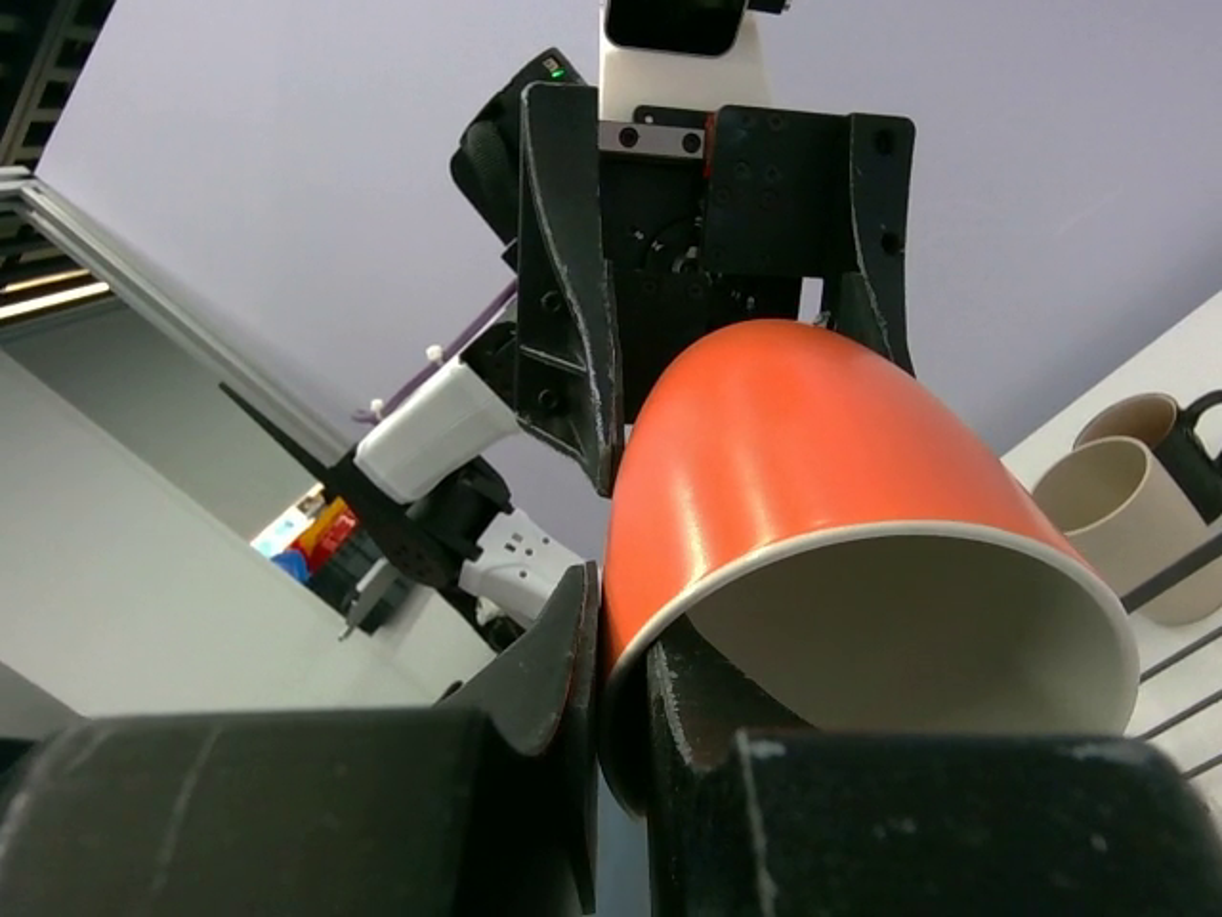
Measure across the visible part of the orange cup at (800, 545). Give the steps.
Real span ≈ 6.7 cm
Opposite edges: (603, 574), (1040, 511)
Span in pixels = √((1040 - 603)² + (574 - 511)²) = 442 px
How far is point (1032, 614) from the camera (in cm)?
12.6
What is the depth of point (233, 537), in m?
3.130
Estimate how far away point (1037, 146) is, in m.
0.649
